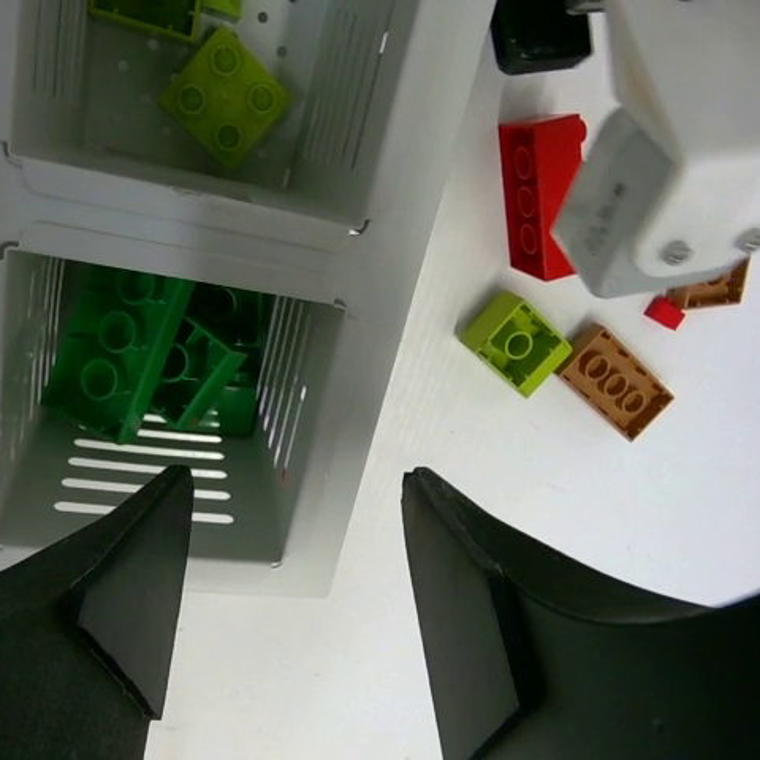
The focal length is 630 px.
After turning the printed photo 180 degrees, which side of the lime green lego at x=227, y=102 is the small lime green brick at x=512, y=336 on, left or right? left
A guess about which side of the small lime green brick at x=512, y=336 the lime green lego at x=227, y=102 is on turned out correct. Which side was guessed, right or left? left
